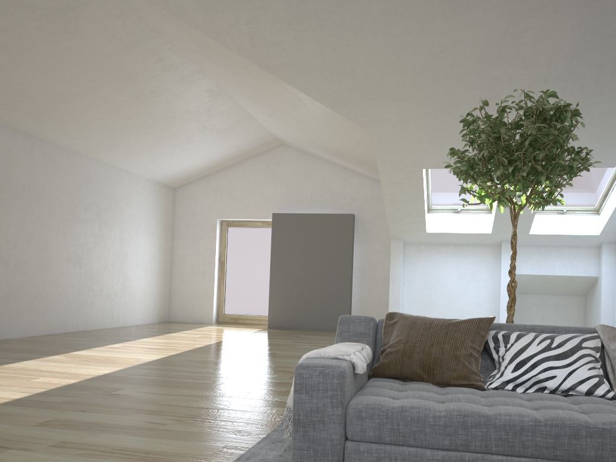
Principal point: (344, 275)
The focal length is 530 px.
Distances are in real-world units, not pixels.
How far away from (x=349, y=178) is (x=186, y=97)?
12.1ft

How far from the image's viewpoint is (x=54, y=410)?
132 inches

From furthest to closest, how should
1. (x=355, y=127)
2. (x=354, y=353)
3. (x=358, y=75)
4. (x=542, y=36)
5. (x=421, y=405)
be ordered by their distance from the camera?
(x=355, y=127), (x=358, y=75), (x=542, y=36), (x=354, y=353), (x=421, y=405)

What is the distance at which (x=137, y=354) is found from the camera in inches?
238

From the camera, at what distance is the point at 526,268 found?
8.97 metres

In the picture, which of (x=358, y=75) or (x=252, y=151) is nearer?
(x=358, y=75)

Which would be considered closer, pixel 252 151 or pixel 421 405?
pixel 421 405

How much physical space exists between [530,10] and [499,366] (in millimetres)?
3768

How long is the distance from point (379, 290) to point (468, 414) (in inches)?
329

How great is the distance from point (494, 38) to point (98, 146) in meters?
6.13

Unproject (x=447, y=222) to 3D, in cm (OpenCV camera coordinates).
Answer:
(170, -88, 885)

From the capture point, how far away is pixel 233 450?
8.77 feet

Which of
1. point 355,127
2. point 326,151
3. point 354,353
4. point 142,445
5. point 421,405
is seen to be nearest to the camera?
point 421,405

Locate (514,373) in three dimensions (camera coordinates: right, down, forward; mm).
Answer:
(745, 430, 2345)

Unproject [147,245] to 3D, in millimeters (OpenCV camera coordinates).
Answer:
(-3788, -566, 10220)

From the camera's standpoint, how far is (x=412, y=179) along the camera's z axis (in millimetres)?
7502

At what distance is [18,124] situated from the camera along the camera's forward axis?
22.8ft

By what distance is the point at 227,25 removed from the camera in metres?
5.32

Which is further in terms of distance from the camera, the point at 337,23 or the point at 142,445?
the point at 337,23

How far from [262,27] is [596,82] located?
3445 millimetres

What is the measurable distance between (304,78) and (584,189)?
461 centimetres

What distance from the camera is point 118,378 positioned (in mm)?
4535

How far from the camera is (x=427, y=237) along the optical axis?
9065 millimetres
